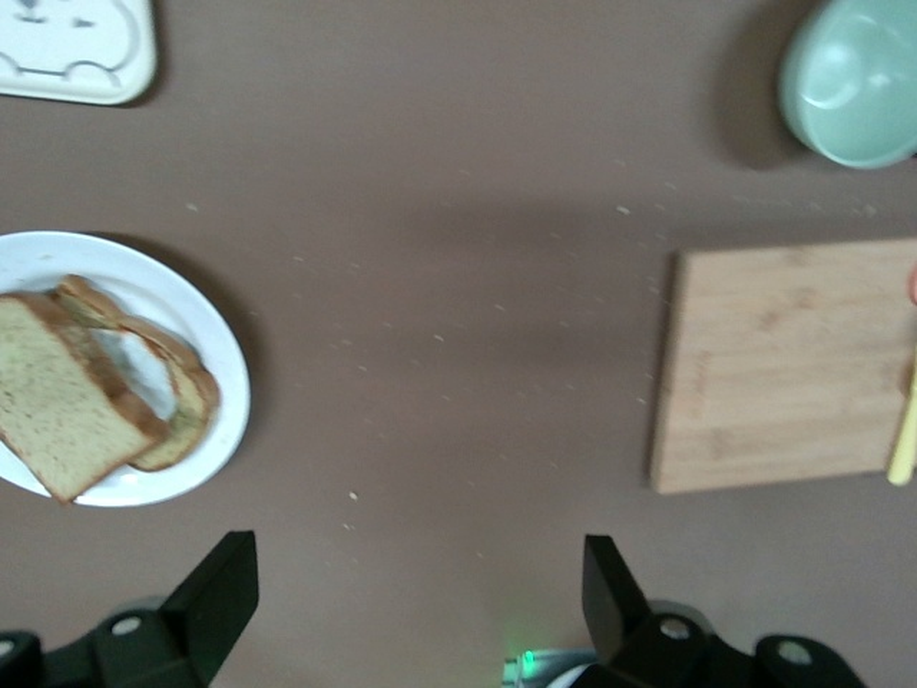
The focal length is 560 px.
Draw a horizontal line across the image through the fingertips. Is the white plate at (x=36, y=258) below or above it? In the image, the white plate at (x=36, y=258) is above the fingertips.
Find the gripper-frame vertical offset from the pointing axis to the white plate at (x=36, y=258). It's 3.7 inches up in the gripper's frame.
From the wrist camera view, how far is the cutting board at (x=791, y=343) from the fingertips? It's 17.3 inches.
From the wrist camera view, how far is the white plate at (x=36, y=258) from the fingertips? It's 14.5 inches.
